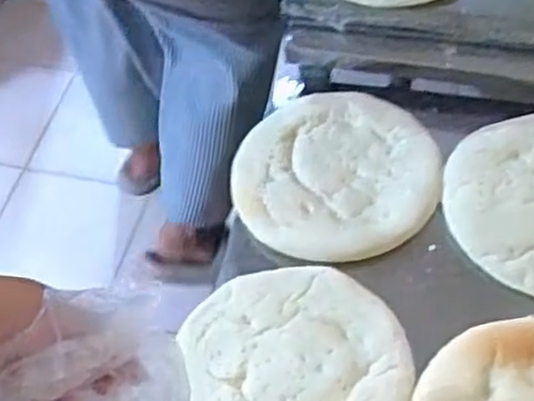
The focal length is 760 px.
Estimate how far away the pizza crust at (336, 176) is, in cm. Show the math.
Edges: (230, 176), (441, 176)
True size ≈ 20.7 cm
Size in the image = 441 - 230 = 211 px
Distance = focal length × true size / size in the image = 760 × 20.7 / 211 = 74.6 cm
